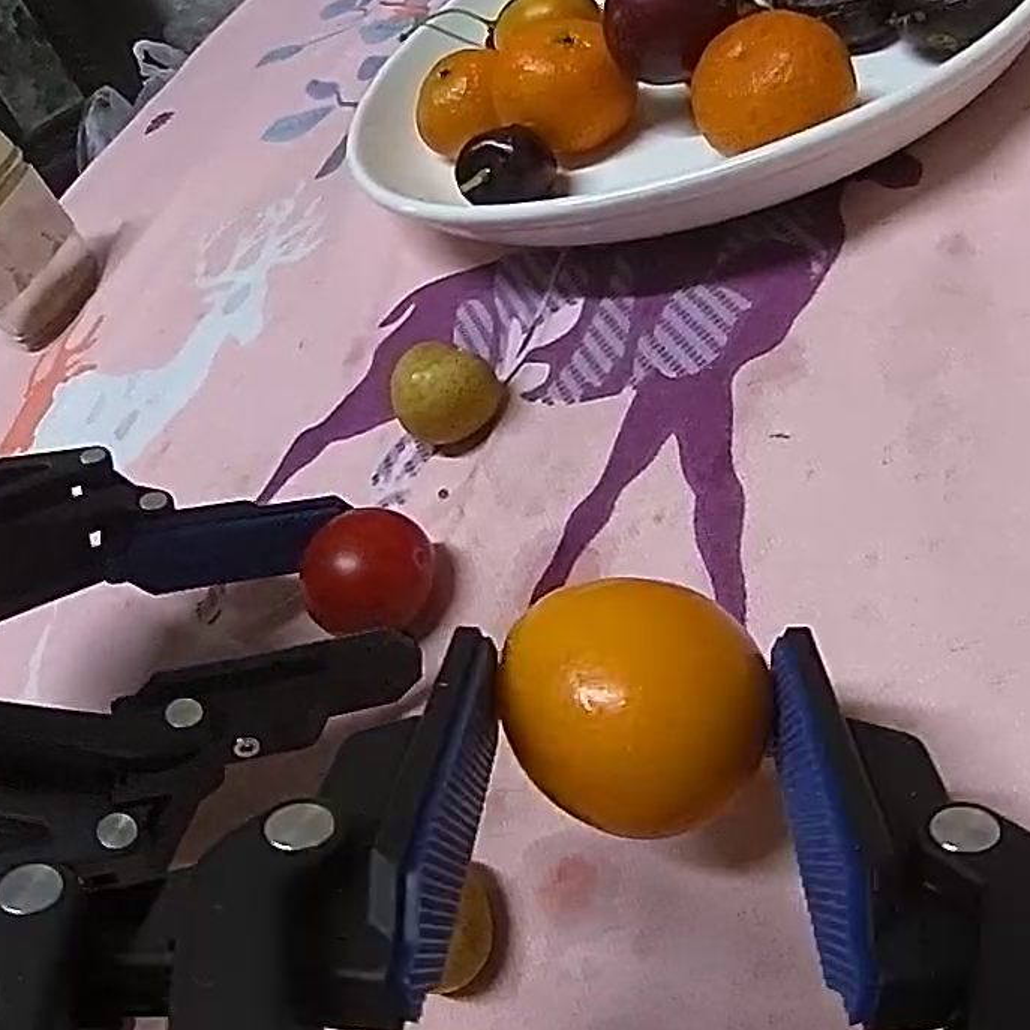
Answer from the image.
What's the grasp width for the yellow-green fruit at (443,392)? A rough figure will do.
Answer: about 0.03 m
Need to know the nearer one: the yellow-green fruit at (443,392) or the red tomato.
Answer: the red tomato
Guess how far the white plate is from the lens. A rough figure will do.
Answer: about 0.19 m
